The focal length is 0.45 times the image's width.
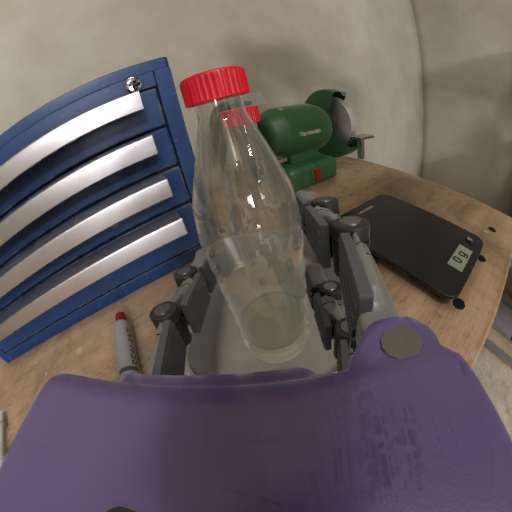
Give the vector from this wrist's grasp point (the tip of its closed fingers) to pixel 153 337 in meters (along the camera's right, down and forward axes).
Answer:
(-0.127, 0.094, 0.107)

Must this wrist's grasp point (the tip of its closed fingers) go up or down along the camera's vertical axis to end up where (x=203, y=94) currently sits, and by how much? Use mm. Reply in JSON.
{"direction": "up", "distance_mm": 74}

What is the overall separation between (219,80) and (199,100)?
0.49 inches

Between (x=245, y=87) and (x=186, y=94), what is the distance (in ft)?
0.088

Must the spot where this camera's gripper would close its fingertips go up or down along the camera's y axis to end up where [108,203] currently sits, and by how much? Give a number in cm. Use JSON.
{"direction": "up", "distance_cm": 6.8}

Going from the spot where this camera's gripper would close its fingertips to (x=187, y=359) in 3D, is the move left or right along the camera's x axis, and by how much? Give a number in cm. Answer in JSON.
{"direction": "left", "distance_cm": 5.9}

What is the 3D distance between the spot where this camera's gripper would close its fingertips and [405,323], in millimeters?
115

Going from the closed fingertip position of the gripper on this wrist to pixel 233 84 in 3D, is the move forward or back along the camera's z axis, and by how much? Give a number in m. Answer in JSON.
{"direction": "back", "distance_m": 0.067}

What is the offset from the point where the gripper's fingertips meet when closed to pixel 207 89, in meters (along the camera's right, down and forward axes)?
(-0.022, -0.076, -0.068)

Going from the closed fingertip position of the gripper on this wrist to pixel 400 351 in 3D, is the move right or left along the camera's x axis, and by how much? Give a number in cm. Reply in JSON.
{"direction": "right", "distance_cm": 2.2}

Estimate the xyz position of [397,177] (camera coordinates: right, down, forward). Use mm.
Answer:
(355, -197, 487)

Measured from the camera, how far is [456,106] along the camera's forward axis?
2.404 feet

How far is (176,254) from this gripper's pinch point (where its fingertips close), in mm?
229

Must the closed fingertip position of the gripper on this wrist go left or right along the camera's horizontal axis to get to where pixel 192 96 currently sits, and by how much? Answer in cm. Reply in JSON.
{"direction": "left", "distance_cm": 2.9}

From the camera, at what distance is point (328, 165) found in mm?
495

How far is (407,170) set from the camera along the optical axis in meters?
1.074

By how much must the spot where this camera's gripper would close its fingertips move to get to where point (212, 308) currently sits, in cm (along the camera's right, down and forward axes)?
(-4.9, 5.3, 10.3)

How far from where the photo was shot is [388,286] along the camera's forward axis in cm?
24.8

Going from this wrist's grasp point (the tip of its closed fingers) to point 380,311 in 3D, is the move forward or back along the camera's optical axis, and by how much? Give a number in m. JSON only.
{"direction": "back", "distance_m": 0.100}
